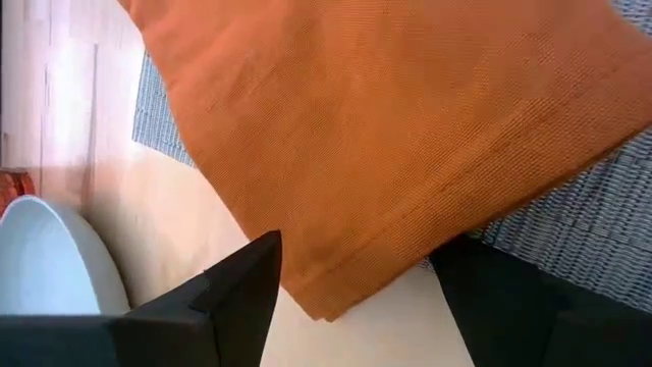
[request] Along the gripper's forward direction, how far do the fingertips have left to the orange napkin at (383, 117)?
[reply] 8mm
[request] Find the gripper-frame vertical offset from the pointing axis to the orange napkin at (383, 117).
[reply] up 40mm
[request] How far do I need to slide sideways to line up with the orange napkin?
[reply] right 7mm
